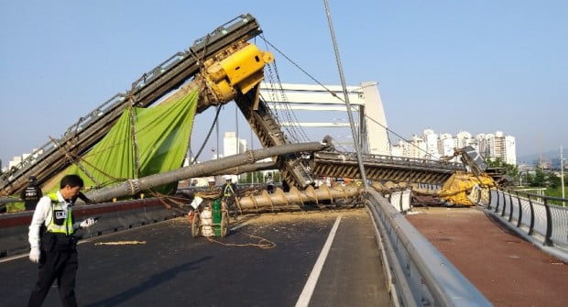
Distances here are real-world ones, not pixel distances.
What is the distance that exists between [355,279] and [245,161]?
15.5 meters

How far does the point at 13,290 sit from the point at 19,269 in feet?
7.58

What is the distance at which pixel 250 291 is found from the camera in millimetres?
7926

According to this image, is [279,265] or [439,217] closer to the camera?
[279,265]

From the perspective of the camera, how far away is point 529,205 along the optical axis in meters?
13.9

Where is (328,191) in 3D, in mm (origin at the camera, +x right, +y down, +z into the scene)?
(2095, 1771, 25031)

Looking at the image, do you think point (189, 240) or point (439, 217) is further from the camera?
point (439, 217)

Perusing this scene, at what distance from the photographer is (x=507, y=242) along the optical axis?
44.0ft

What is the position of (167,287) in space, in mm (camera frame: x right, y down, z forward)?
(-1836, 2102, 8344)

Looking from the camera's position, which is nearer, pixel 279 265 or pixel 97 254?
pixel 279 265

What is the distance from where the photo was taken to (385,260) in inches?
333

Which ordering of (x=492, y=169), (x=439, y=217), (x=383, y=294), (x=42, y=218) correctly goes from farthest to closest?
1. (x=492, y=169)
2. (x=439, y=217)
3. (x=383, y=294)
4. (x=42, y=218)

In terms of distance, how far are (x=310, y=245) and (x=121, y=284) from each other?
19.3ft

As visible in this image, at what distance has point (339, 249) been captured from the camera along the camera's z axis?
1255 centimetres

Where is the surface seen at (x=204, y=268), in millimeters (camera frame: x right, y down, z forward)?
(-1497, 2181, 10031)

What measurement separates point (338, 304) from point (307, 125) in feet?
180

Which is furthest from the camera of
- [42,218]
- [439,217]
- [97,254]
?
[439,217]

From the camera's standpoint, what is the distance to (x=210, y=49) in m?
24.4

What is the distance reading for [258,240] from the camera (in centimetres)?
1459

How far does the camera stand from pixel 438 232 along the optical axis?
15773 mm

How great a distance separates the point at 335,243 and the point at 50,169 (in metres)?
15.1

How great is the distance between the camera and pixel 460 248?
1220 cm

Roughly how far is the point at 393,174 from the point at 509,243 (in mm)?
16354
